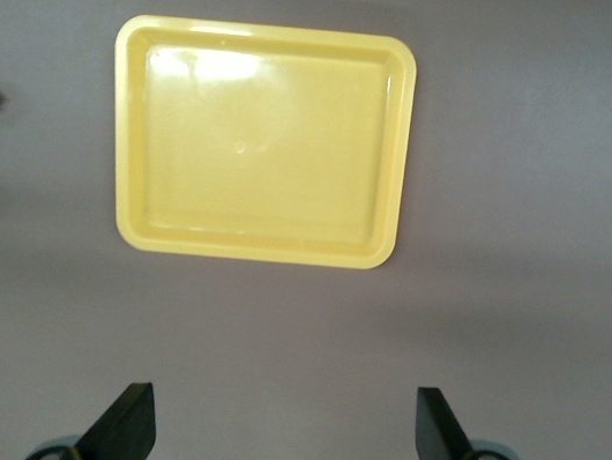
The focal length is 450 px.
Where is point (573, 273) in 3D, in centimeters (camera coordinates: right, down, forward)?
(34.2, 5.5, 55.8)

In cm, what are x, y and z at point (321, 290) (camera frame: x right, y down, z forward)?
(2.0, 7.8, 57.5)

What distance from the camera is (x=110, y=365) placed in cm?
60.7

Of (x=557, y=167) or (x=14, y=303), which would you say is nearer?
(x=557, y=167)

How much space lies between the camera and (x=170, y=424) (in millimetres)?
621

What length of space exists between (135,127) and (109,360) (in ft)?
1.020

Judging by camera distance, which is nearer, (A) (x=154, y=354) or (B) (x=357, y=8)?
(B) (x=357, y=8)

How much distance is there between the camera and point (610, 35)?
50.1 cm

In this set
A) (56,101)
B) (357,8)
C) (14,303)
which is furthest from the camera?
(14,303)

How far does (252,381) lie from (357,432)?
0.533ft

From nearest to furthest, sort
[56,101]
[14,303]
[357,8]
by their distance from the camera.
[357,8]
[56,101]
[14,303]

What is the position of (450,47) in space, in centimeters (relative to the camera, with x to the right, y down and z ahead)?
(16.8, -21.1, 51.1)

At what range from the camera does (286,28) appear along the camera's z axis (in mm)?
489

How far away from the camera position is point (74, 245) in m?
0.575

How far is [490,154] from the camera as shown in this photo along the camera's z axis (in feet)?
1.750

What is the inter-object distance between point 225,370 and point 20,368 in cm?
28.0

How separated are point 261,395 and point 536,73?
0.534 meters

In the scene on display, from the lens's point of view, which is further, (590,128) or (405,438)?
(405,438)

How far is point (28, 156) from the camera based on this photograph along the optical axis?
555mm

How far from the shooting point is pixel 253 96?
531 mm

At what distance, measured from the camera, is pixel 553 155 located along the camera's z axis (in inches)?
20.88

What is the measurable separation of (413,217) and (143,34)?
379 mm

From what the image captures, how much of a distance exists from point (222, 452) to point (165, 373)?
0.459 ft
